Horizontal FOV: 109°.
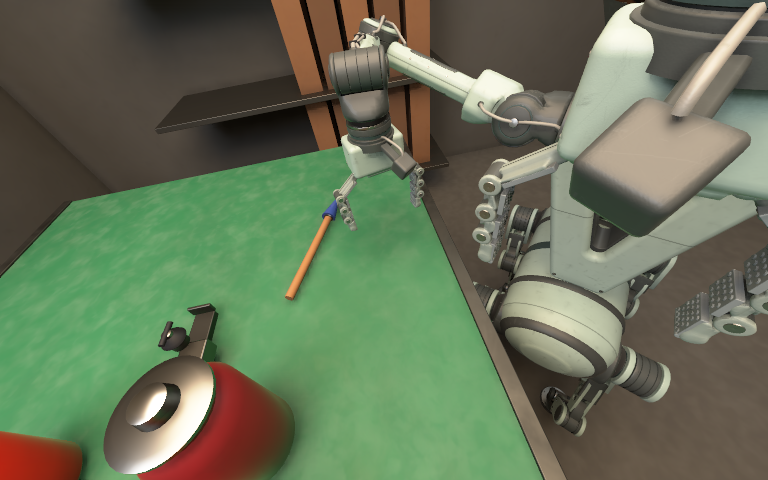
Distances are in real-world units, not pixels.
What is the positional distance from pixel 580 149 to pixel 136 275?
0.787 meters

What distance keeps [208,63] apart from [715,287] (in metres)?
1.977

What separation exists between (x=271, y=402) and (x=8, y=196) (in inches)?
78.33

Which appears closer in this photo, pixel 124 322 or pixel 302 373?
pixel 302 373

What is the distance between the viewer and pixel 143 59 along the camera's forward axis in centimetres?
141.6

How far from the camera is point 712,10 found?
0.266 feet

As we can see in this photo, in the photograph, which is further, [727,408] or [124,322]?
[727,408]

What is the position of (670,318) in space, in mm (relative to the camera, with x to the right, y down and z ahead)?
(1182, 324, 1147)

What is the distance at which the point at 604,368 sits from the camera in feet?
1.969

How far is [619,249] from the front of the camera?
0.544 meters

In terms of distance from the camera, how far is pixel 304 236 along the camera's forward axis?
2.012 ft

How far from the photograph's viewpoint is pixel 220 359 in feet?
1.463

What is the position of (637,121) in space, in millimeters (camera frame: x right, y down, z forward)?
(62, -29, 68)

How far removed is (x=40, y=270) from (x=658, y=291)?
2.101m

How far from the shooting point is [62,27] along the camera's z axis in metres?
1.284

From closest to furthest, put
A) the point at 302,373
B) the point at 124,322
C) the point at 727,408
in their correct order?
the point at 302,373 < the point at 124,322 < the point at 727,408

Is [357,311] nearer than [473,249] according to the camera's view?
Yes

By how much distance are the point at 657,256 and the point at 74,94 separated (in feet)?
8.116

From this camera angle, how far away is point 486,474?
0.315 meters

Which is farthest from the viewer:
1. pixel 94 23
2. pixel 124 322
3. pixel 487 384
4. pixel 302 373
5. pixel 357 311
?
pixel 94 23

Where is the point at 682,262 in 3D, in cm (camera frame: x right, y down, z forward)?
(140.5, 10.6, 130.8)

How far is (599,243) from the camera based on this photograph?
593 mm

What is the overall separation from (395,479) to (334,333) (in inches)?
8.01
